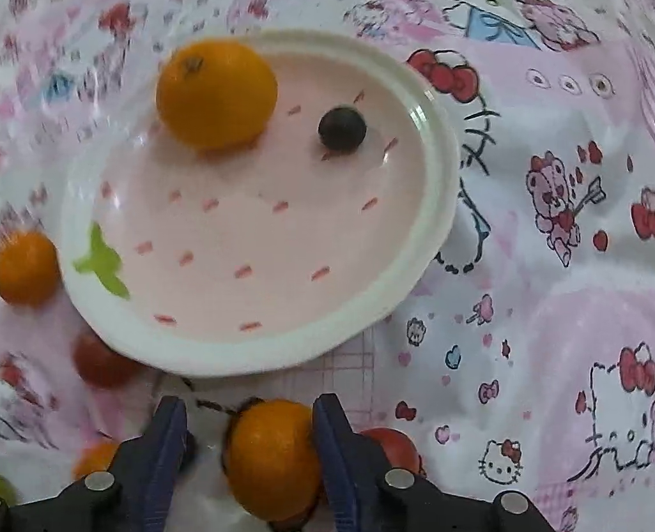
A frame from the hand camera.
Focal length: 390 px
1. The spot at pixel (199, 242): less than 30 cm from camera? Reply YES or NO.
YES.
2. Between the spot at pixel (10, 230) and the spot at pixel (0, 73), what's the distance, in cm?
Around 20.1 cm.
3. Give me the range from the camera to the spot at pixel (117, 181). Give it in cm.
It's roughly 20.0 cm from the lens.
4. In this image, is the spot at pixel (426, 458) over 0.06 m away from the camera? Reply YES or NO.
YES.
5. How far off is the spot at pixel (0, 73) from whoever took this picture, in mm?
Around 249 mm.
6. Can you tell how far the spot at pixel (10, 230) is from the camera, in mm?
The depth is 201 mm.
